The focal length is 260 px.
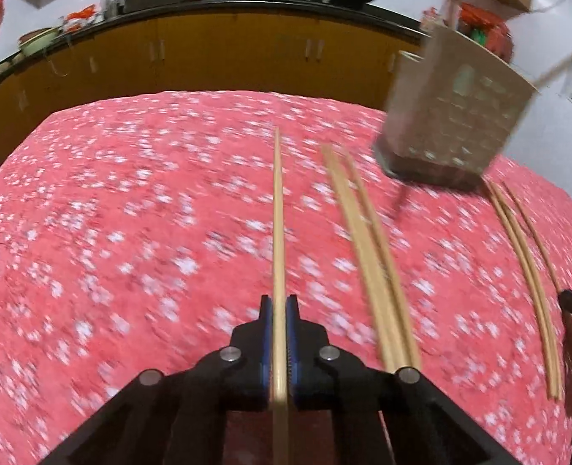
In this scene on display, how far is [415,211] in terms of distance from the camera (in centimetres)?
19.1

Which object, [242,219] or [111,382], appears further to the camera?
[242,219]

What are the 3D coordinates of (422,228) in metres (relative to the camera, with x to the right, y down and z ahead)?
(0.105, -0.004, 0.180)

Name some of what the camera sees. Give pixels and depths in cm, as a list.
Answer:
- red flowered tablecloth (111, 239): 14.0 cm
- long wooden chopstick (277, 218): 15.6 cm
- perforated beige utensil holder (453, 121): 16.6 cm

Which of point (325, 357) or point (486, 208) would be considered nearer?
point (325, 357)

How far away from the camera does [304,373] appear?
0.071 meters

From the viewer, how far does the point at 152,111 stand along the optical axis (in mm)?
250

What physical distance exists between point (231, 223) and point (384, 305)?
0.104 m

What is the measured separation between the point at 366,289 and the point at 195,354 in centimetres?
9.8

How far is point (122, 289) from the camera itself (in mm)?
121

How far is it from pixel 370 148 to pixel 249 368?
233mm

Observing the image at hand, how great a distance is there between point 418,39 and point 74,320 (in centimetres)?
154.5

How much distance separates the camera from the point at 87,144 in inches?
8.04

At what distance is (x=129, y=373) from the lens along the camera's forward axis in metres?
0.094

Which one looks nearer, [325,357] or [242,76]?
[325,357]

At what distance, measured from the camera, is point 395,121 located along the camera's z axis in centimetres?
19.4

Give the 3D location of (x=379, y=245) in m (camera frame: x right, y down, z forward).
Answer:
(0.061, 0.008, 0.160)

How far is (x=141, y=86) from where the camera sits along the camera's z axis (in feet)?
3.426
